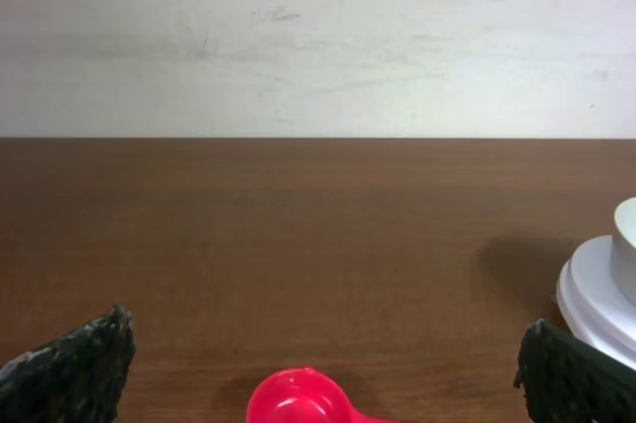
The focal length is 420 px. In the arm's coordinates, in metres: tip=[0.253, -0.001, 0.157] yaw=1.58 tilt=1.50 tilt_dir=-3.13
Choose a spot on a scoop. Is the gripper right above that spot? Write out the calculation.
Scoop: at (297, 396)
Where the gripper would land: below the picture
Gap right in the picture ≈ -0.020 m
Gap up in the picture ≈ 0.084 m
Picture right, in the arm's axes = (cos(yaw), sin(yaw)) = (cos(1.58), sin(1.58)) = (-0.009, 1.000)
Picture up, in the arm's axes = (-sin(yaw), cos(yaw)) = (-1.000, -0.009)
Move = gap right × picture right + gap up × picture up = -0.020 × (-0.009, 1.000) + 0.084 × (-1.000, -0.009) = (-0.084, -0.021) m
Goal = tip + move = (0.253, -0.001) + (-0.084, -0.021) = (0.169, -0.022) m
Length of the move = √((-0.084)² + (-0.021)²) = 0.087 m
Lined up (within 0.02 m)? 0.087 ≥ 0.02, so no
